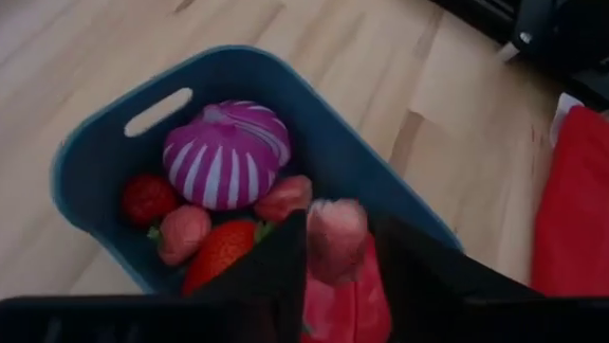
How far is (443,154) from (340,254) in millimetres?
167

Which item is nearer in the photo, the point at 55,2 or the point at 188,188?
the point at 188,188

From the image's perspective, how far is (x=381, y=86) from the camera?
0.24m

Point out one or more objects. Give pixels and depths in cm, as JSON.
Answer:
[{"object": "small pink toy fruit", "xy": [337, 234], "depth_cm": 10.1}]

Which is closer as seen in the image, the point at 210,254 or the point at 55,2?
the point at 210,254

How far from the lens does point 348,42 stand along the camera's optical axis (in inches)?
9.86

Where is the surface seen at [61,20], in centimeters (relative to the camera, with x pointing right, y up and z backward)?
(-14.0, 8.7, -19.8)

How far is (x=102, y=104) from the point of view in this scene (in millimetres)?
187

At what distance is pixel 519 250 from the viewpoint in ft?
0.75

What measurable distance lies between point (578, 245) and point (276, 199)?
211 millimetres

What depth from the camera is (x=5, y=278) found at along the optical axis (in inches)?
5.91

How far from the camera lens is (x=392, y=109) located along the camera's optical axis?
240 millimetres

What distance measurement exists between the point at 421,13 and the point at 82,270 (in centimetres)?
29.6

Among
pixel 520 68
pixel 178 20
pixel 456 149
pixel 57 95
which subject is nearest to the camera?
pixel 57 95

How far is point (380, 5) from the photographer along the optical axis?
0.897 ft

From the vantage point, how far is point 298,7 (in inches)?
9.82

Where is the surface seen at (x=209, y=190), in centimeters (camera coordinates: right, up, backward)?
(-4.1, -0.8, -15.1)

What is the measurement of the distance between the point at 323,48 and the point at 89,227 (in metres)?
0.18
